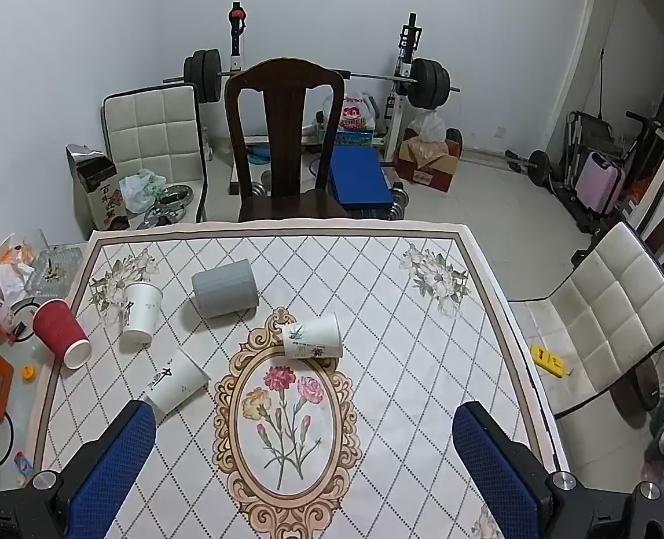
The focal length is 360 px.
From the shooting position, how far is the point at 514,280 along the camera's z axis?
1.828 metres

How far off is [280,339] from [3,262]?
0.662 meters

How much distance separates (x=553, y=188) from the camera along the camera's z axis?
102.82 inches

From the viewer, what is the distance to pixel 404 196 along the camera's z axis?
2.050 meters

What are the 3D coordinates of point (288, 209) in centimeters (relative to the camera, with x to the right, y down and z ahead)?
(-17.1, -23.8, 139.4)

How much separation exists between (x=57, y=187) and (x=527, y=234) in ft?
8.326

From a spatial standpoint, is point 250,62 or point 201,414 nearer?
point 201,414

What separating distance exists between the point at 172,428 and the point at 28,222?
2.550 feet

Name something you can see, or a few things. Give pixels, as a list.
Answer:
- white chair [612,307]

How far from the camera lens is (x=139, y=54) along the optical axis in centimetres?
144.7

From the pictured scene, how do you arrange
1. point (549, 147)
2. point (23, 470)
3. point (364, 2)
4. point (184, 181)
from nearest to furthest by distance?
point (23, 470)
point (184, 181)
point (364, 2)
point (549, 147)

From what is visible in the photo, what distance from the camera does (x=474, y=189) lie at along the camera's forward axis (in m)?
2.420

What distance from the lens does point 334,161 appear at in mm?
1896

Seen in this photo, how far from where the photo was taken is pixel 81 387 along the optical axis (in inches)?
18.79

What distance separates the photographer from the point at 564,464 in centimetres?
47.1

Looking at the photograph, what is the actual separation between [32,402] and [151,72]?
1933 mm

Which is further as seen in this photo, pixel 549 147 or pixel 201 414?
pixel 549 147

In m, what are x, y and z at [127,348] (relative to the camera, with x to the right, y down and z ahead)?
(-0.359, 0.134, 0.543)
